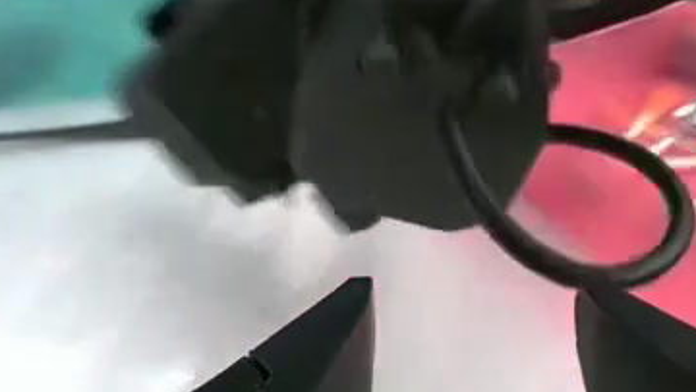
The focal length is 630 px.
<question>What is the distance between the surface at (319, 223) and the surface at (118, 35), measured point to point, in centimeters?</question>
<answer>14.4 cm or so.</answer>
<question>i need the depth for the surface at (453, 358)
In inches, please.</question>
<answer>The surface at (453, 358) sits about 11.2 in away.</answer>
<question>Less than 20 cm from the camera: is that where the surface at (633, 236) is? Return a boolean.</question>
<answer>False</answer>
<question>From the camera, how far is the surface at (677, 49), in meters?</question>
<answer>The surface at (677, 49) sits about 0.489 m away.</answer>
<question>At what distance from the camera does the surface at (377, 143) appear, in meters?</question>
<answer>Its depth is about 0.148 m.</answer>
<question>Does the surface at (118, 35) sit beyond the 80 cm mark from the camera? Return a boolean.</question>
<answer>False</answer>
